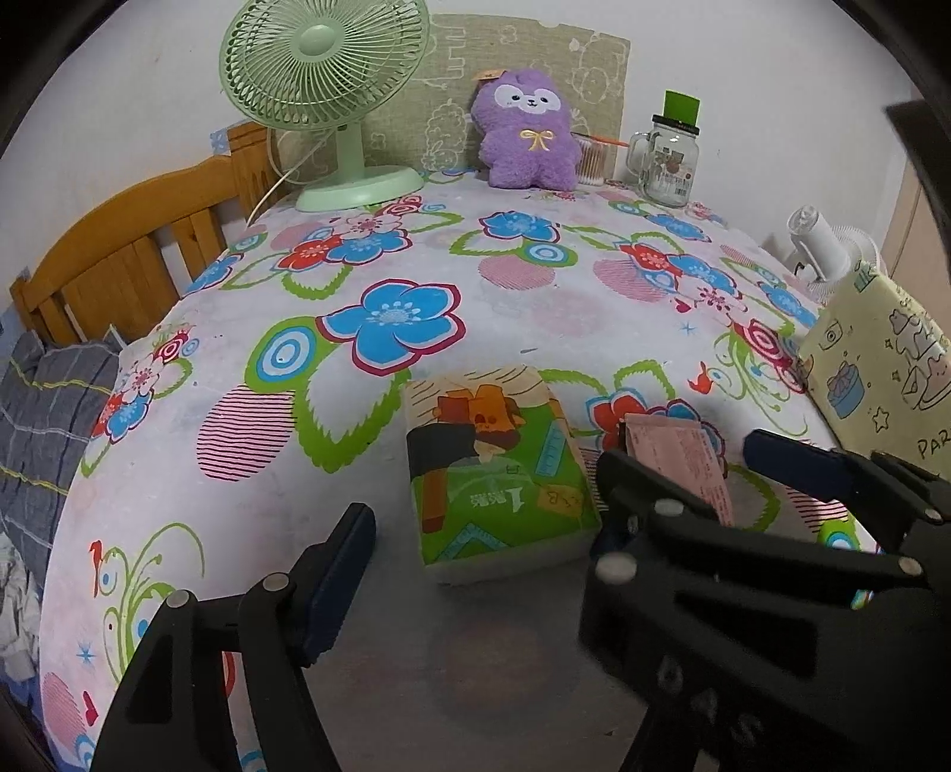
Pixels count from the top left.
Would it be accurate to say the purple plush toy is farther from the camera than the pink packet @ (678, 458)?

yes

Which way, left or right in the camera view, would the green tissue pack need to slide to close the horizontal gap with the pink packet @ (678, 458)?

right

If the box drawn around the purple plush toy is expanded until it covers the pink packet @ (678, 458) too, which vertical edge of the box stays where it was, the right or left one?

left

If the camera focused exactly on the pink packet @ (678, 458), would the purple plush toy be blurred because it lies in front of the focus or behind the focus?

behind the focus

